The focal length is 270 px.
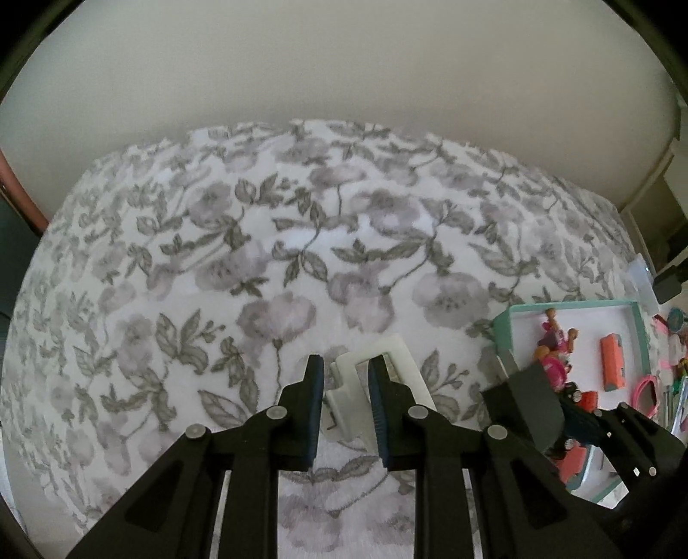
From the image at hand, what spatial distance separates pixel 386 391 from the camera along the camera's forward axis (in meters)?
0.093

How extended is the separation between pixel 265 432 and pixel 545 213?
40.9 centimetres

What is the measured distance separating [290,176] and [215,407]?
0.863ft

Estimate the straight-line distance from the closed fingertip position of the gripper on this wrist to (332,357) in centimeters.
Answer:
7.8

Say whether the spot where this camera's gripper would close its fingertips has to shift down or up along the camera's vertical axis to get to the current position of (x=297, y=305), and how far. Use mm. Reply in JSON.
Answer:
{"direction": "up", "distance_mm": 26}

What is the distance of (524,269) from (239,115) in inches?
19.71

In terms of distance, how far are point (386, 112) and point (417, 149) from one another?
0.105m

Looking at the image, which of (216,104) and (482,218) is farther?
(216,104)

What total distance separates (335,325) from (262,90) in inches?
15.76

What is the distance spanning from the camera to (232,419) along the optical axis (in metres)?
0.182

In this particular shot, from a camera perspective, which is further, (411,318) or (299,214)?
(299,214)

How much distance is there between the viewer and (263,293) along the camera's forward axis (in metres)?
0.228

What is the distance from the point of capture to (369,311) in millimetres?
223

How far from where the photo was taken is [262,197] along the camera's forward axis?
0.277 meters

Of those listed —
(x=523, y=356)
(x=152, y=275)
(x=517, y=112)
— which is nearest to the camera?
(x=523, y=356)

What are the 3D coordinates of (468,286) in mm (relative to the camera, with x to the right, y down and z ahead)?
(119, -9, 234)

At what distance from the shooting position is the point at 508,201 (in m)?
0.285

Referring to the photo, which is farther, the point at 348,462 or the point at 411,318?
the point at 411,318

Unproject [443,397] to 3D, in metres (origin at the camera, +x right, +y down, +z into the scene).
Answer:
(0.081, 0.083, 0.193)

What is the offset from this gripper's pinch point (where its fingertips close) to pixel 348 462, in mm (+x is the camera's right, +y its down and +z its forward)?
(4, 92, 42)

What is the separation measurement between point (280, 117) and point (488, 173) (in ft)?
1.118

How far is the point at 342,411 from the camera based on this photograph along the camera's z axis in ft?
0.385

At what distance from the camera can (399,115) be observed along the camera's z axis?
1.156 ft

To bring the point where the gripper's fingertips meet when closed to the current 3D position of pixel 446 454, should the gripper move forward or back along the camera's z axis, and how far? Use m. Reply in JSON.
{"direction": "back", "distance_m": 0.071}

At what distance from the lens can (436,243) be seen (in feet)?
0.827

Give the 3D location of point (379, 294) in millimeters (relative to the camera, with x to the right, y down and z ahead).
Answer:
(32, -1, 230)

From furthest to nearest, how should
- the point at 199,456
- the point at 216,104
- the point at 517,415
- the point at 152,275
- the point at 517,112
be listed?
the point at 216,104 → the point at 517,112 → the point at 152,275 → the point at 517,415 → the point at 199,456
